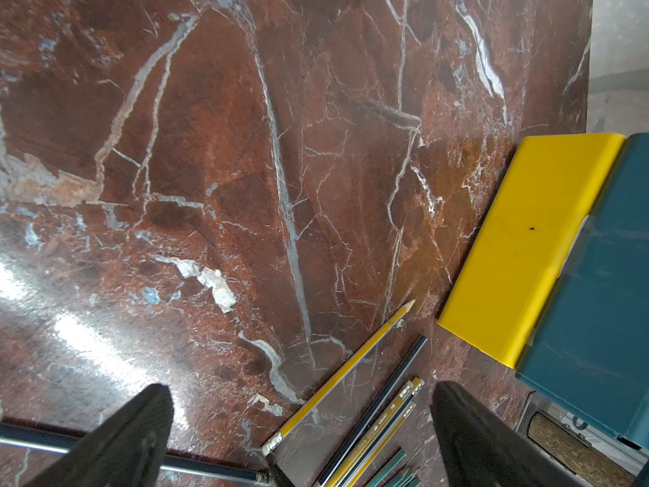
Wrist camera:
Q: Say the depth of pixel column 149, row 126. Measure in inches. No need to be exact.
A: 5 in
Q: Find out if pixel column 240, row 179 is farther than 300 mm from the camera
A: nope
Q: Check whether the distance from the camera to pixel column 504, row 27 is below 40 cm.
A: yep
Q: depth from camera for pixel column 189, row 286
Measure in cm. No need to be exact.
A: 15 cm
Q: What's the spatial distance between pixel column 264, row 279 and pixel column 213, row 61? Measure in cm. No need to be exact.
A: 12 cm
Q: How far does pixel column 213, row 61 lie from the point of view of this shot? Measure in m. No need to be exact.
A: 0.13 m
